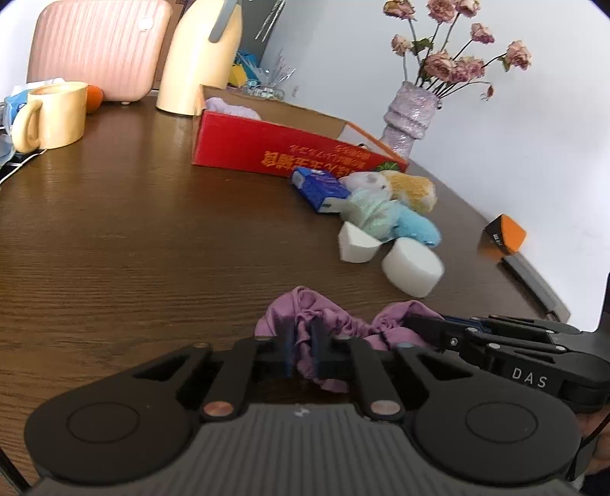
[INFO] distant one of the brown wooden table at x=134, y=229, the spot at x=519, y=329: brown wooden table at x=134, y=229
[INFO] the spot at x=495, y=208 behind the spot at x=257, y=193 (depth) (meters): 0.38
[INFO] the spot at x=390, y=119 depth from viewpoint (meters): 0.74
[INFO] distance camera to the spot at x=287, y=401 (meters): 0.14
[INFO] the spot at x=372, y=47 camera distance (meters): 1.15
[INFO] est. distance the brown wooden table at x=134, y=229 to the spot at x=465, y=271 (meters): 0.41
[INFO] Distance (the spot at x=287, y=401, the spot at x=372, y=47) (meters): 1.57
